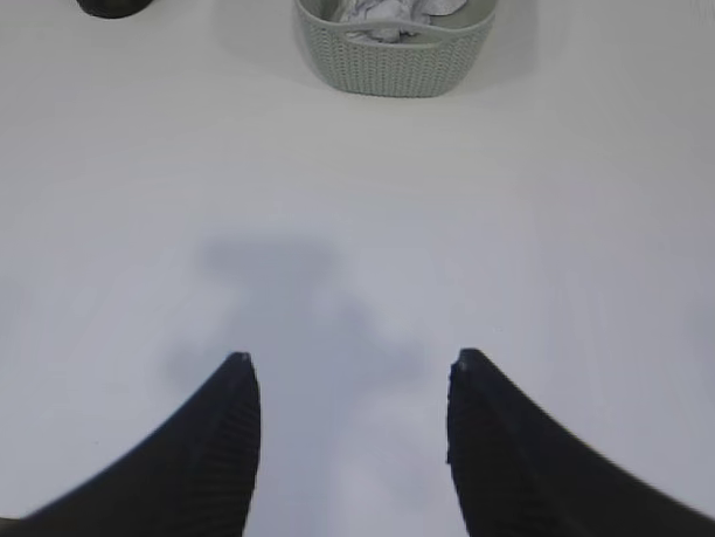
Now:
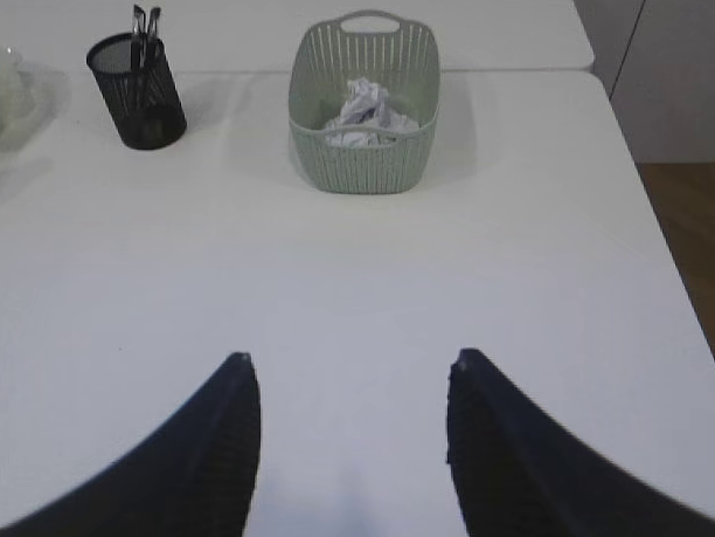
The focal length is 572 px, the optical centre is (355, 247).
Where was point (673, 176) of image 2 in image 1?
out of view
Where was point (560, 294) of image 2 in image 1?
[627, 249]
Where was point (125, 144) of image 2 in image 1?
[84, 9]
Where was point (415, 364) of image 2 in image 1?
[444, 335]
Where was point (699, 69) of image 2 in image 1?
out of view
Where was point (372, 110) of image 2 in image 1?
out of view
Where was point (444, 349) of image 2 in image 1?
[480, 317]
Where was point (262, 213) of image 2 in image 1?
[261, 119]
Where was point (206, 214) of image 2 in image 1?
[191, 117]
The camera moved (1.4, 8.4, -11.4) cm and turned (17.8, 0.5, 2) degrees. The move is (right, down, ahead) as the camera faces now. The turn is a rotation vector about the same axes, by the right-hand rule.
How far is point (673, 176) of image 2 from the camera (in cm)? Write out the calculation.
Match in image 1: out of view, so can't triangulate
Depth ≈ 159.4 cm
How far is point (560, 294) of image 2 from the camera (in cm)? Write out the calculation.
Match in image 1: (627, 249)
Lens distortion: small
Without the rotation = (627, 249) rotated by (-17.8, -0.5, -2) degrees = (637, 422)
Parallax in y = 422 - 294 = 128 px
Pixels from centre = 422 - 247 = 175 px
Depth = (focal length × move down - pixels from centre × move ahead) / parallax = (572 × 8.4 - 175 × (-11.4)) / 128 = (4804.8 - (-1995)) / 128 = 6799.8 / 128 = 53.1 cm
